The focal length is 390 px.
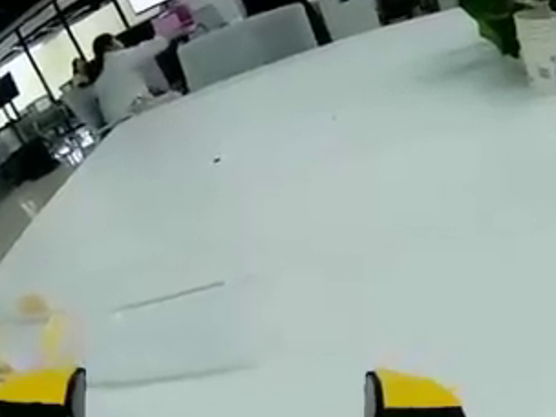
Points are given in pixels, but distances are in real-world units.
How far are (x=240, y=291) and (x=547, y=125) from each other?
1.362 ft

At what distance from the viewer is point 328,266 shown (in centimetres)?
35.7

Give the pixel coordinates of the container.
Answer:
(26, 341)

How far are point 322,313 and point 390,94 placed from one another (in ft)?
1.412

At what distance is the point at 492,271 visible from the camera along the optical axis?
27.9 cm

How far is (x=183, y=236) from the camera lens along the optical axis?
48.3 cm

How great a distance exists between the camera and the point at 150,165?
2.423 ft

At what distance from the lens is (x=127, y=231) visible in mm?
549

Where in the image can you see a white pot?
(542, 52)

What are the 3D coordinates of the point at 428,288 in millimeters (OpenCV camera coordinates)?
(125, 66, 295)

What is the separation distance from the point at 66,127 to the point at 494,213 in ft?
16.394

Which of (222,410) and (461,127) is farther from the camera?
(461,127)

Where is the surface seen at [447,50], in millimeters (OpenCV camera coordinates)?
(351, -307, 676)

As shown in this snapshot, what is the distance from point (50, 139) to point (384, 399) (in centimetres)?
506.7

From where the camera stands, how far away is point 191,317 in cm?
36.2

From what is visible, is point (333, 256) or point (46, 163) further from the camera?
point (46, 163)

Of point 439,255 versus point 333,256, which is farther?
point 333,256

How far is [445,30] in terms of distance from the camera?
788mm

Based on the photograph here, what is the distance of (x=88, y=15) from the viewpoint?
422.6cm
